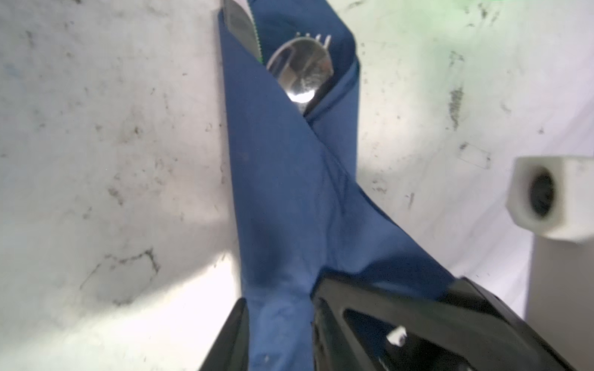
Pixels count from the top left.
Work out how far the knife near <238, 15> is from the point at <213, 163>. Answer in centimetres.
5.6 centimeters
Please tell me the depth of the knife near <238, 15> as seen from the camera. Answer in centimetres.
9.4 centimeters
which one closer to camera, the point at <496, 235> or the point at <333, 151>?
The point at <333, 151>
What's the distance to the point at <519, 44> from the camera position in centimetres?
20.8 centimeters
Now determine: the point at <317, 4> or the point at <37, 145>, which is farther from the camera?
The point at <317, 4>
